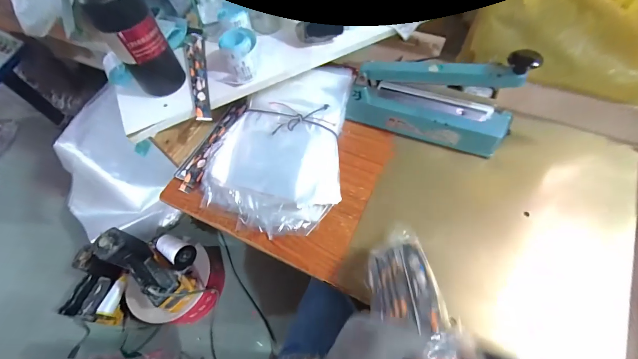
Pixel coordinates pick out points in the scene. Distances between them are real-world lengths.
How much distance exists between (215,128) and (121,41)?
0.744 ft

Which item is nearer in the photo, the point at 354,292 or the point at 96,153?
the point at 354,292

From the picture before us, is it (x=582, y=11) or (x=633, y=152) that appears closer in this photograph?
(x=582, y=11)

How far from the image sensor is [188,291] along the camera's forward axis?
2.515 ft

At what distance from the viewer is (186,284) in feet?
2.50

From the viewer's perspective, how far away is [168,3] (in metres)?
0.59

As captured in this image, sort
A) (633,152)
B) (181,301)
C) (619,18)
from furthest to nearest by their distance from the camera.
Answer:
1. (181,301)
2. (633,152)
3. (619,18)

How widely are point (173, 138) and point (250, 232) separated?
23.9cm

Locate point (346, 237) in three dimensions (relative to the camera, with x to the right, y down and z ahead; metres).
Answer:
(0.050, 0.104, 0.490)

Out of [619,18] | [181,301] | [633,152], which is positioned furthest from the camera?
[181,301]

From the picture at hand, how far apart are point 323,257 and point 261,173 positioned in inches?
7.24

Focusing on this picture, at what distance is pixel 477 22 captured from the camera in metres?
0.59

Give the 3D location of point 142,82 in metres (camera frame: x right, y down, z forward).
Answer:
(-0.308, -0.169, 0.481)

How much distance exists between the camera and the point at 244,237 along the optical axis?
50.4 cm

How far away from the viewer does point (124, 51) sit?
427 mm

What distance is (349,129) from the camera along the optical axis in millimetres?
594

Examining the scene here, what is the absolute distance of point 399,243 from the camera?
16.03 inches

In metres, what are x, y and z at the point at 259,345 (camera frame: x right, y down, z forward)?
(-0.188, 0.522, 0.867)

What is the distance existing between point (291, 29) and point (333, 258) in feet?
1.57

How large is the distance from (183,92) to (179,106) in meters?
0.03

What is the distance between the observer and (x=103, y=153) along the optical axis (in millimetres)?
777

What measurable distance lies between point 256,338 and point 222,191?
59.6cm

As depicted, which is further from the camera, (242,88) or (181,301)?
(181,301)
